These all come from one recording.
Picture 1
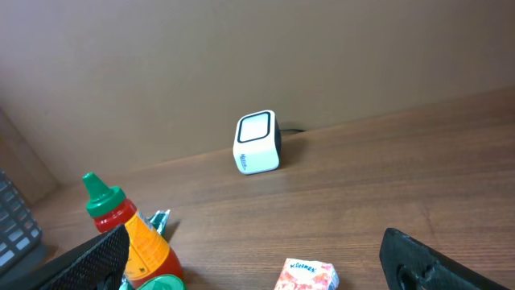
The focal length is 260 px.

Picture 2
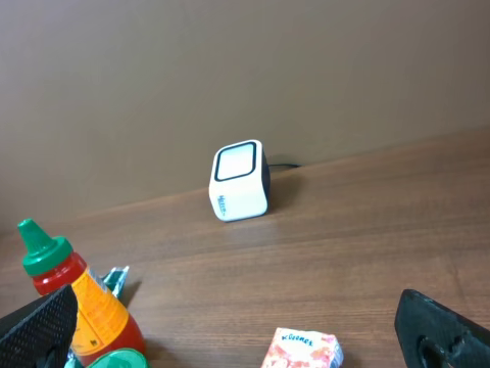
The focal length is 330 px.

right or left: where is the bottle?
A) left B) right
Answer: A)
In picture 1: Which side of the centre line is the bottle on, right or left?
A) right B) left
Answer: B)
